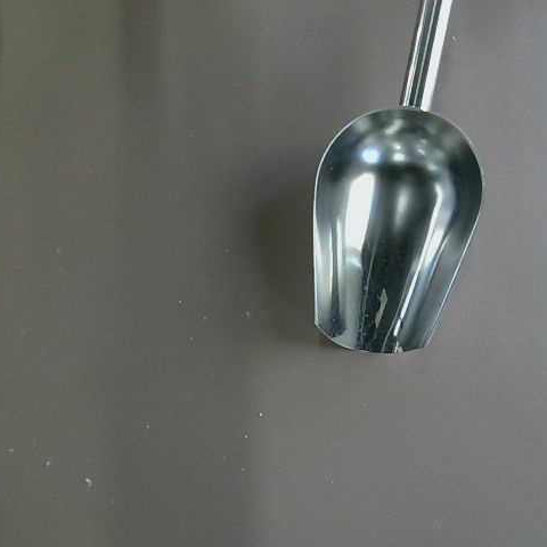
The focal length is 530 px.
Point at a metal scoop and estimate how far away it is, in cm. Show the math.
Position in the image: (398, 179)
Endpoints: (318, 172), (481, 179)
Size in pixels = sqrt((481 - 318)**2 + (179 - 172)**2) = 163 px
True size ~ 9.2 cm
Distance = focal length * true size / size in pixels = 530 * 9.2 / 163 = 29.9 cm
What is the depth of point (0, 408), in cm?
32.4
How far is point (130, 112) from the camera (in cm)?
33.6
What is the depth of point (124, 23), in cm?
33.9
